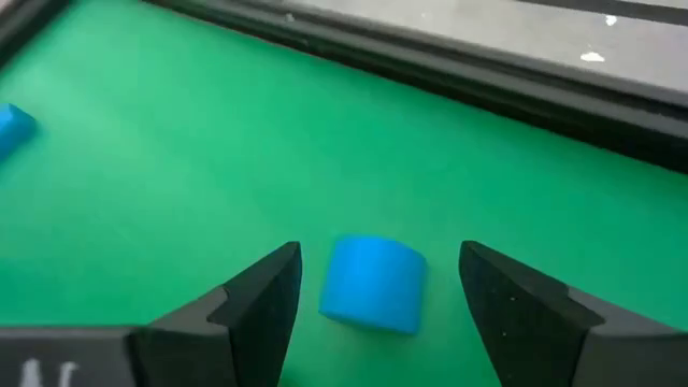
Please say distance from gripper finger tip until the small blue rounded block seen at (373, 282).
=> ~1.3 centimetres
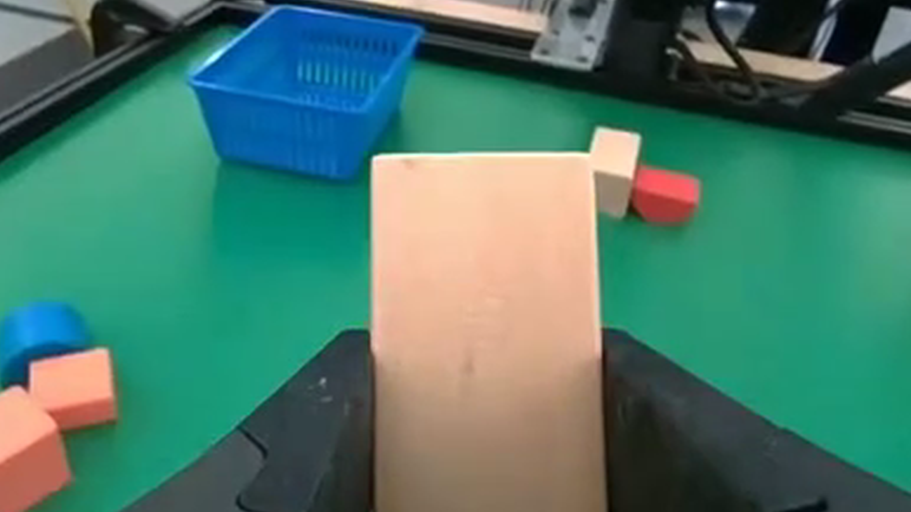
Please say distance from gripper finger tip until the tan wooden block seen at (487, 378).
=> ~1.2 centimetres
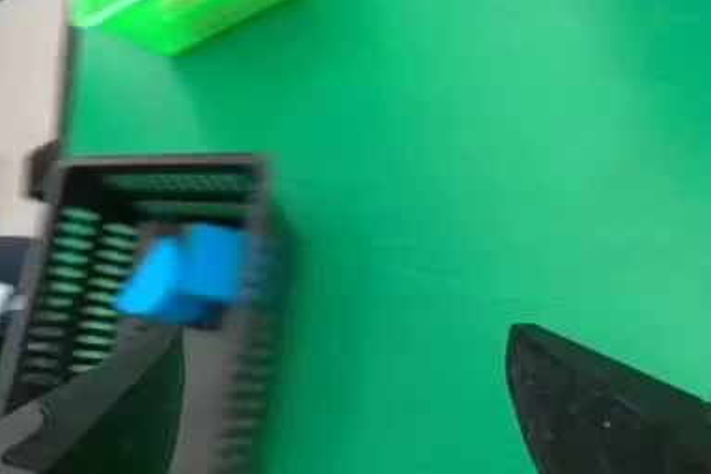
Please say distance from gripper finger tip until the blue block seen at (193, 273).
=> ~15.0 centimetres
